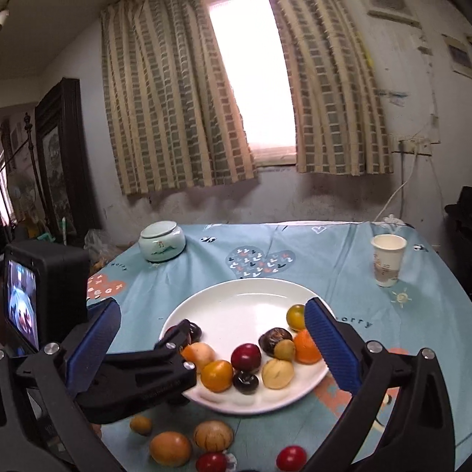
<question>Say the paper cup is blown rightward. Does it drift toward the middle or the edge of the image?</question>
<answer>the edge</answer>
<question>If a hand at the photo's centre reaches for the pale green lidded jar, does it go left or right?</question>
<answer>left</answer>
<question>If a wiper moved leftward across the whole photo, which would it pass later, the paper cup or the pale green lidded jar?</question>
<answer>the pale green lidded jar</answer>
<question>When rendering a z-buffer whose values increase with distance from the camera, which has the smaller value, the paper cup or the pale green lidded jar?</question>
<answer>the paper cup</answer>
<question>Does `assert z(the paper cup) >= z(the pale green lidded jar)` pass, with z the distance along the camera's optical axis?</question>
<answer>no</answer>
